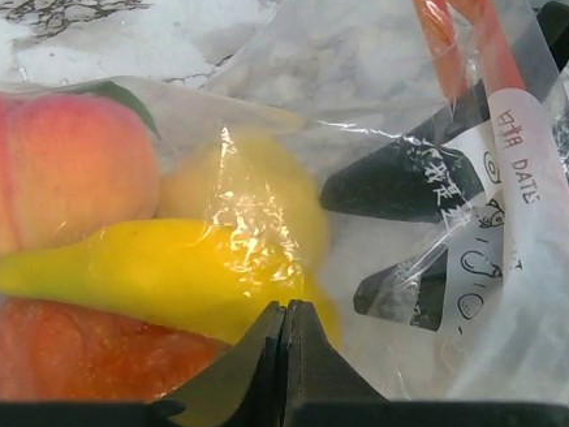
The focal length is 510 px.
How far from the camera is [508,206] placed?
0.470 feet

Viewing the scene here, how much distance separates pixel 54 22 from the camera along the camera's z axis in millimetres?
256

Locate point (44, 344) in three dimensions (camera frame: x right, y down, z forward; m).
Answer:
(-0.067, 0.037, 0.144)

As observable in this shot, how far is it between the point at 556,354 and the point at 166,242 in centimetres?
11.7

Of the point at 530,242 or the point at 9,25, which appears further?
the point at 9,25

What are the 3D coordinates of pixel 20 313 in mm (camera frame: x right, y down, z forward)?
(-77, 29, 150)

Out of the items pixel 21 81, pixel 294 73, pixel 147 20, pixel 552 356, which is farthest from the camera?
pixel 294 73

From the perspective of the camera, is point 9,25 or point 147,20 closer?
point 9,25

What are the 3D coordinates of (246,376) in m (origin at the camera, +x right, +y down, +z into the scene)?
(-0.006, 0.028, 0.087)

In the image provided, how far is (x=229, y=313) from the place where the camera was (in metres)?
0.14

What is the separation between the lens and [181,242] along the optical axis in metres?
0.14

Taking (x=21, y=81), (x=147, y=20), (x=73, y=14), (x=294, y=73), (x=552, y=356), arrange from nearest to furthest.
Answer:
1. (x=552, y=356)
2. (x=21, y=81)
3. (x=73, y=14)
4. (x=147, y=20)
5. (x=294, y=73)

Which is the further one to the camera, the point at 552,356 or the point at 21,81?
the point at 21,81

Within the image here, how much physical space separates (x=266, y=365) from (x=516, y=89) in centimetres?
11.6

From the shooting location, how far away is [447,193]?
15.4cm

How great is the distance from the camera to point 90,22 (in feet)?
0.87

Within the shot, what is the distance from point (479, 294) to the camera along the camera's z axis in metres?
0.15

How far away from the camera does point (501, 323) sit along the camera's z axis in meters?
0.14

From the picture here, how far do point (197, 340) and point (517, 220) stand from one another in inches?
3.84

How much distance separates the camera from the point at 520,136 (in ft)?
0.48

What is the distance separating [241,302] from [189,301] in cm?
1.4

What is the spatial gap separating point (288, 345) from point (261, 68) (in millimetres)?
232

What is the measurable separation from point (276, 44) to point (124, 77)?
0.331 ft
